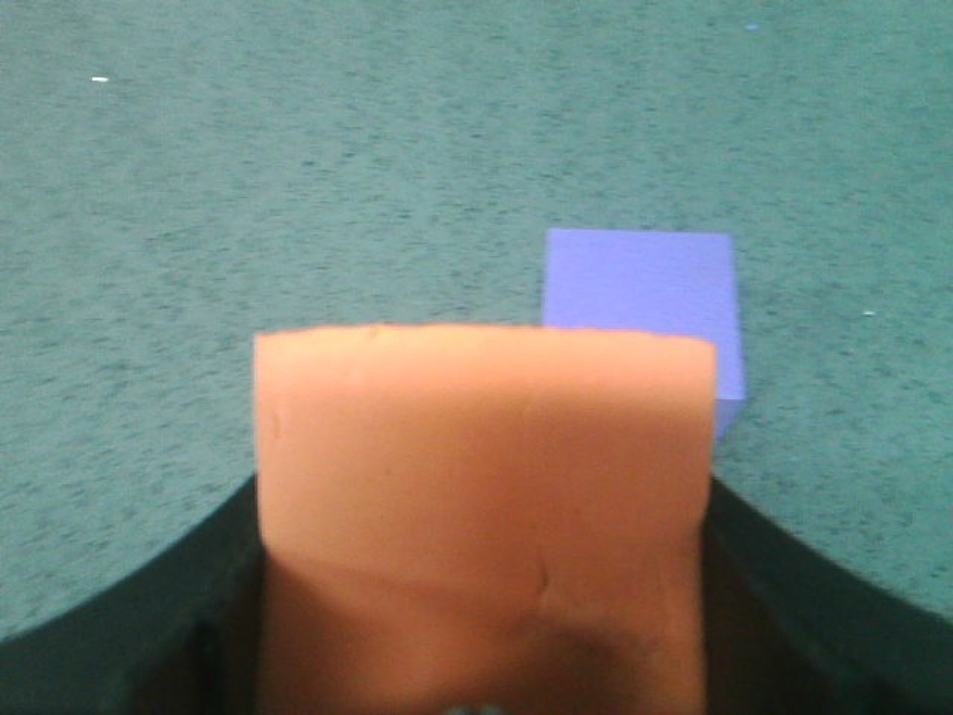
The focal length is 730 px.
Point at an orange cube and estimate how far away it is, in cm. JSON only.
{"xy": [481, 475], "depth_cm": 8.4}
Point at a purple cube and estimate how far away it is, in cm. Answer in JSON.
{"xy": [644, 309], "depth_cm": 23.2}
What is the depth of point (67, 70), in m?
0.401
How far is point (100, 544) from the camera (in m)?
0.266
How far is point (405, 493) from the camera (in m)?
0.084
